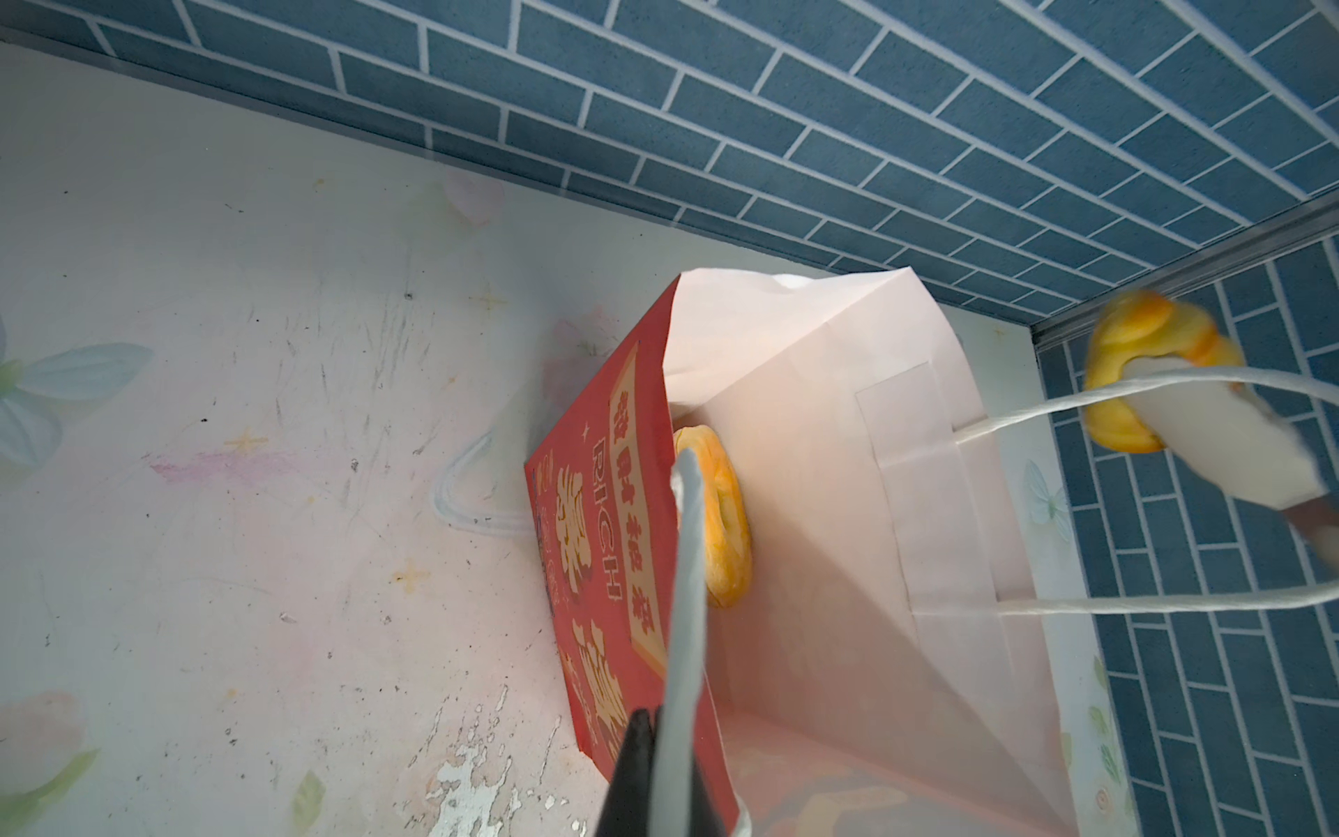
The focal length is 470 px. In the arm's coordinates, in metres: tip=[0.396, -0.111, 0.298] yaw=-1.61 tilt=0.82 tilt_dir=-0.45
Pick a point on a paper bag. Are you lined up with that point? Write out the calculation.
Paper bag: at (895, 629)
Where the gripper would land if lowered straight down: (494, 632)
Gap right in the picture ≈ 0.155 m
Gap up in the picture ≈ 0.009 m
Picture right, in the arm's axes = (cos(yaw), sin(yaw)) = (cos(-1.61), sin(-1.61)) = (-0.039, -0.999)
Picture up, in the arm's axes = (-sin(yaw), cos(yaw)) = (0.999, -0.039)
Move = gap right · picture right + gap up · picture up = 0.155 · (-0.039, -0.999) + 0.009 · (0.999, -0.039) = (0.003, -0.155) m
Target = tip + move = (0.396, -0.111) + (0.003, -0.155) = (0.399, -0.266) m
Length of the move = √(0.003² + (-0.155)²) = 0.155 m
Lined up (within 0.02 m)? 0.155 ≥ 0.02, so no
